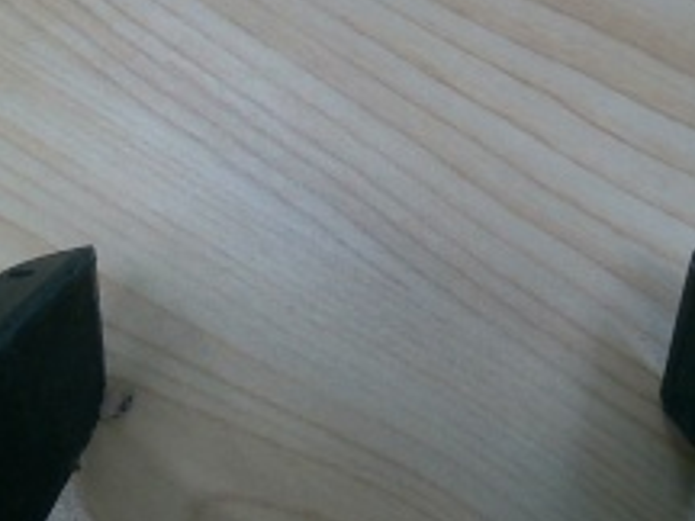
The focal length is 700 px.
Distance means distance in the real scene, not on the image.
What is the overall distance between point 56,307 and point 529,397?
0.07 m

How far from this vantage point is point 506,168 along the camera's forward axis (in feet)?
0.40

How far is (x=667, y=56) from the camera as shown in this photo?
0.13 metres

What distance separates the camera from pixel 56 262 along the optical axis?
83 millimetres

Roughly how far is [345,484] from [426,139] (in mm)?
60

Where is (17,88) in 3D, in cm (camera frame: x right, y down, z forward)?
(-6.1, -3.2, 12.6)

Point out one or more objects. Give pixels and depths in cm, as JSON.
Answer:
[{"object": "table", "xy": [358, 114], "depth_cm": 12.6}]

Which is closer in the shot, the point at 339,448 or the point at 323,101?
the point at 339,448

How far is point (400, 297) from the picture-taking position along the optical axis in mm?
110

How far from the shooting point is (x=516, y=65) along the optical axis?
132 millimetres

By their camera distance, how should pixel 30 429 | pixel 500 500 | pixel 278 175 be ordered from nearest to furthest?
pixel 30 429 < pixel 500 500 < pixel 278 175

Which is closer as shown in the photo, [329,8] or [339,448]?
[339,448]

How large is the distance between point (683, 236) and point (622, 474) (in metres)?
0.04

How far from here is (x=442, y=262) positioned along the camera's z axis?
0.371 feet

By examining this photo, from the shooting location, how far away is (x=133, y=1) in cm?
13.7

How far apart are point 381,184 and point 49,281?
59 millimetres

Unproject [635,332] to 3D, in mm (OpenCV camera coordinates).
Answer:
(44, 11, 109)

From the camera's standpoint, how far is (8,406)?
66 mm
